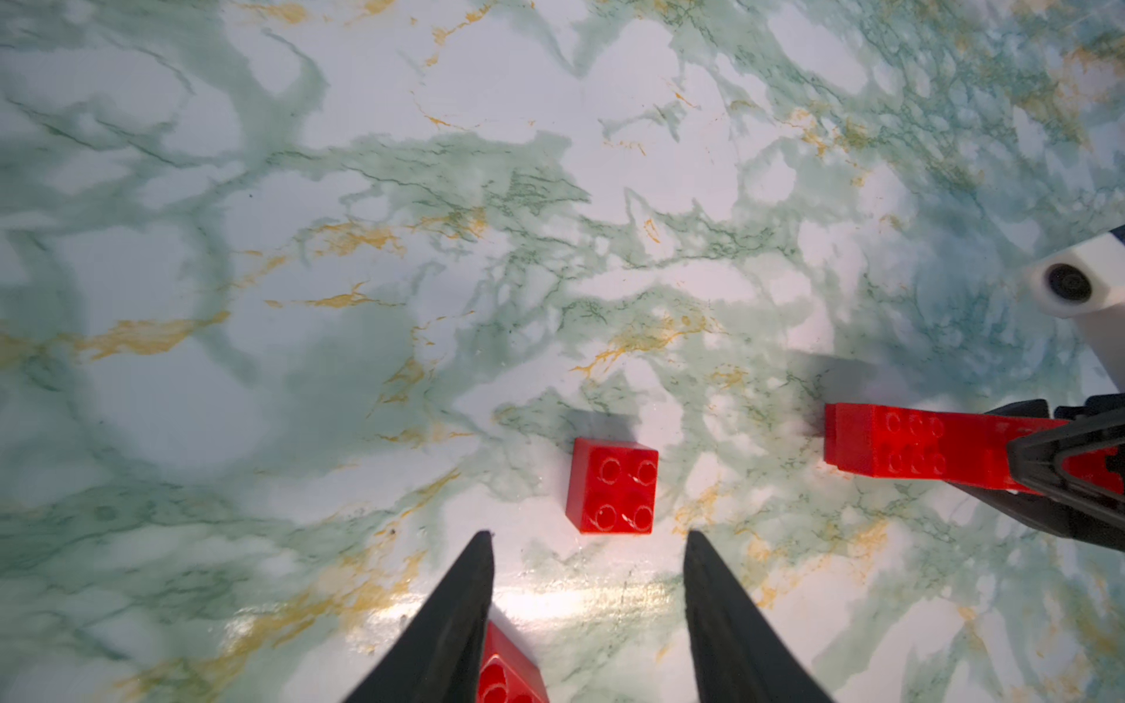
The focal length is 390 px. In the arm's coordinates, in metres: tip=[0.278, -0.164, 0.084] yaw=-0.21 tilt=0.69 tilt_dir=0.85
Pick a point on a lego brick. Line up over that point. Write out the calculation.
Lego brick: at (510, 675)
Where the gripper would land: (514, 482)
Error right in the image ≈ -0.004 m
Error up in the image ≈ -0.058 m
Image right, in the arm's axes = (cos(yaw), sin(yaw)) = (cos(-0.21), sin(-0.21)) = (0.978, -0.208)
Image up, in the arm's axes = (-sin(yaw), cos(yaw)) = (0.208, 0.978)
Move = error right × image right + error up × image up = -0.004 × (0.978, -0.208) + (-0.058) × (0.208, 0.978) = (-0.016, -0.056) m
New position = tip + move = (0.278, -0.164) + (-0.016, -0.056) = (0.262, -0.220) m
Distance to move = √((-0.016)² + (-0.056)²) = 0.058 m
Lined up before the move (within 0.02 m)? 0.058 ≥ 0.02, so no
